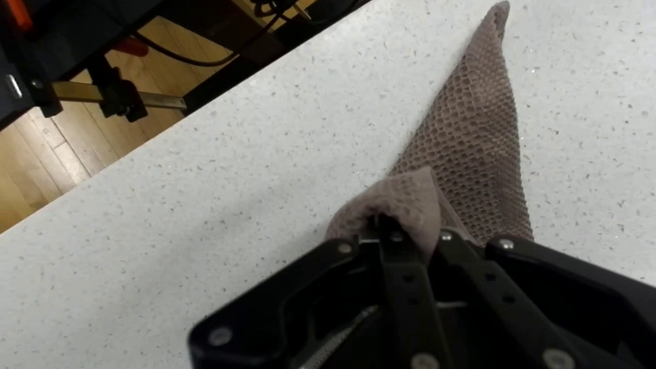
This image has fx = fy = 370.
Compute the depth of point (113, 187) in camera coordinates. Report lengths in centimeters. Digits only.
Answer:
26.6
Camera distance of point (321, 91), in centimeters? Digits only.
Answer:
24.4
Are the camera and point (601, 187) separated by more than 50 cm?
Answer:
nope
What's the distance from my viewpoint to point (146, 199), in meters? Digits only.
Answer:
0.266
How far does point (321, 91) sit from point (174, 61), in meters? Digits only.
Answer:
1.020
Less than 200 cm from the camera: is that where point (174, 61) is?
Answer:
yep
